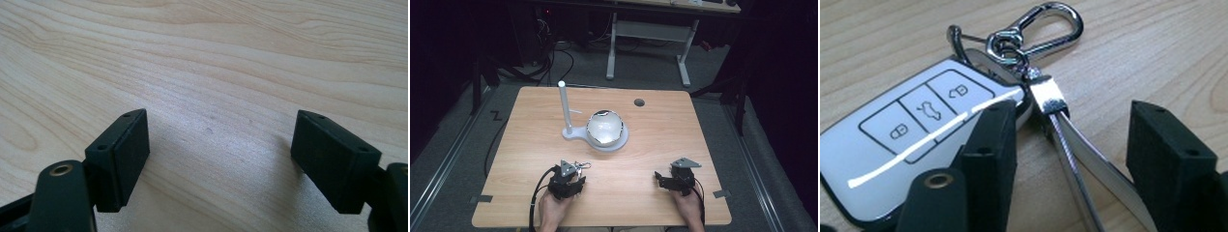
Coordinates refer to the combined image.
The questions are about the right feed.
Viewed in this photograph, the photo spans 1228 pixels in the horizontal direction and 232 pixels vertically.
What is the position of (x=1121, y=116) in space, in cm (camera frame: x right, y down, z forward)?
(5.5, 0.0, 18.0)

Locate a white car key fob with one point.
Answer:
(894, 145)

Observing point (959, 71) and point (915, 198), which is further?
point (959, 71)

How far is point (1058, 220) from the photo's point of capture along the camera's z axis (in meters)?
0.15

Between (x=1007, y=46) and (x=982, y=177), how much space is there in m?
0.12

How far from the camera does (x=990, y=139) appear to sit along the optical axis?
0.09m

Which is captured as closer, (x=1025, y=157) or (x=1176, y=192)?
(x=1176, y=192)

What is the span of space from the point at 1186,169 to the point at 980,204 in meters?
0.05

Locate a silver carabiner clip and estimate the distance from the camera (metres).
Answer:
(1046, 26), 0.210 metres

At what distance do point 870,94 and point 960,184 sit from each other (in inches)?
5.30

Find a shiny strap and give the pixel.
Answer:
[1081, 187]

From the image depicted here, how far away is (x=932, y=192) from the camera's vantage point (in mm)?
70

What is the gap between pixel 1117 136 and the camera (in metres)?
0.17

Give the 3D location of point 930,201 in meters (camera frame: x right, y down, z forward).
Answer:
(-0.019, 0.017, 0.067)

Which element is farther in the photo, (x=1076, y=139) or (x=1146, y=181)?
(x=1076, y=139)

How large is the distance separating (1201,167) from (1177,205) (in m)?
0.01

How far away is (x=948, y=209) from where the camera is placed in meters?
0.06

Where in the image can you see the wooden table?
[1210, 19]

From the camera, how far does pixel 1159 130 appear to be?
3.41 inches

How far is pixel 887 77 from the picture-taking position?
18.9 cm

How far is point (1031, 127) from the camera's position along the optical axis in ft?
0.57
